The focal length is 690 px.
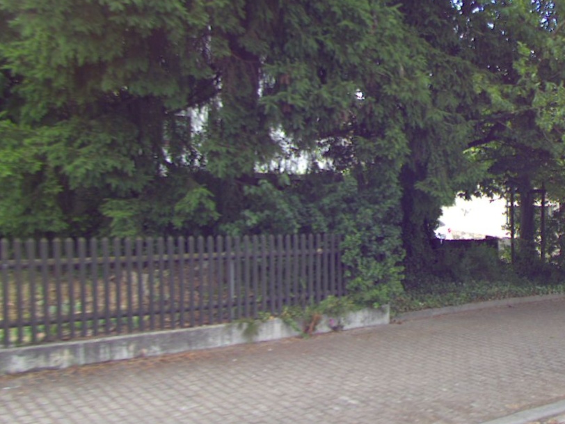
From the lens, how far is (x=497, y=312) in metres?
9.63

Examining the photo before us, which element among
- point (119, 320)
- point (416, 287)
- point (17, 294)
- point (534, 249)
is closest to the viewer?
point (119, 320)

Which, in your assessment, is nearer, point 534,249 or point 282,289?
point 282,289

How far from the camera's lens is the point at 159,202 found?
27.8ft

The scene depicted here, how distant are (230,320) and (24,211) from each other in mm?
2892

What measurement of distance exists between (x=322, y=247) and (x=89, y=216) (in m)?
2.91

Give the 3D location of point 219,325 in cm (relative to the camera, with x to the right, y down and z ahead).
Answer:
(-65, 116, 750)

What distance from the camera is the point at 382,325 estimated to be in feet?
28.3

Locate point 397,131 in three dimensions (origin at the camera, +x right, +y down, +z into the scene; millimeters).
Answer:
(1421, -948, 8336)

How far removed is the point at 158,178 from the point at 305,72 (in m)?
2.24

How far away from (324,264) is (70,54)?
3782 mm

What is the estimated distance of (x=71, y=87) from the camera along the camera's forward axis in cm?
829

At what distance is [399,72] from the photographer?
27.0ft

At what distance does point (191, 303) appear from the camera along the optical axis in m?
7.32

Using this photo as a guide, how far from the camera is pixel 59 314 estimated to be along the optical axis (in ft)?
21.7

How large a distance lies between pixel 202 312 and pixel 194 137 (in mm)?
1894

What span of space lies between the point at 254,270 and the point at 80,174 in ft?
7.41

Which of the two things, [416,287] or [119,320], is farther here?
[416,287]

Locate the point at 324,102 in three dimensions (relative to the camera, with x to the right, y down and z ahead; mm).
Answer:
(491, -1190, 7849)

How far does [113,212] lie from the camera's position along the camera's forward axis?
806 centimetres

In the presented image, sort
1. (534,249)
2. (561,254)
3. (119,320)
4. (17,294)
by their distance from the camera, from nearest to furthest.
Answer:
(119,320), (17,294), (561,254), (534,249)

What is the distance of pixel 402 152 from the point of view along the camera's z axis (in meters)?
8.78

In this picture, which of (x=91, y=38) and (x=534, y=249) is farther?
(x=534, y=249)
